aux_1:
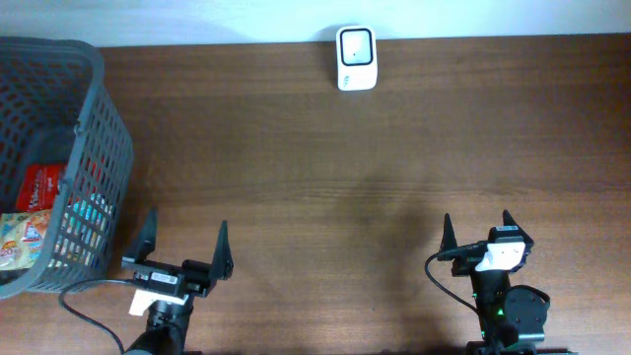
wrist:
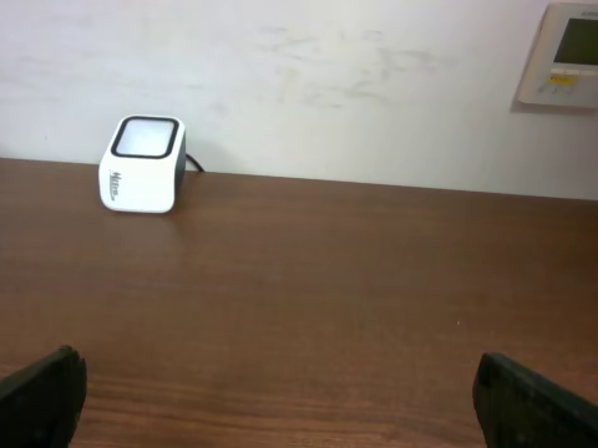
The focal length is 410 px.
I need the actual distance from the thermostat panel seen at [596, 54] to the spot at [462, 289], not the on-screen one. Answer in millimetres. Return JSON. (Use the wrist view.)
{"estimate_mm": 402}

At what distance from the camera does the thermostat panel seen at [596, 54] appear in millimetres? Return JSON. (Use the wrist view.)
{"estimate_mm": 561}

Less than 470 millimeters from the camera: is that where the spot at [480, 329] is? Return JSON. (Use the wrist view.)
{"estimate": true}

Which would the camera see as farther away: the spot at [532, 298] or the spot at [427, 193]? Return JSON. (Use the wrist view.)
{"estimate": "spot at [427, 193]"}

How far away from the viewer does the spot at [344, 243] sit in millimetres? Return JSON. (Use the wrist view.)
{"estimate_mm": 475}

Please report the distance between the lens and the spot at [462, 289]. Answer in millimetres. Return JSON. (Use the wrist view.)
{"estimate_mm": 420}

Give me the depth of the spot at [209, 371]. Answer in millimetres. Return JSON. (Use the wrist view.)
{"estimate_mm": 296}

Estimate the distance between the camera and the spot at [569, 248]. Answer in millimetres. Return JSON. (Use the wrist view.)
{"estimate_mm": 522}

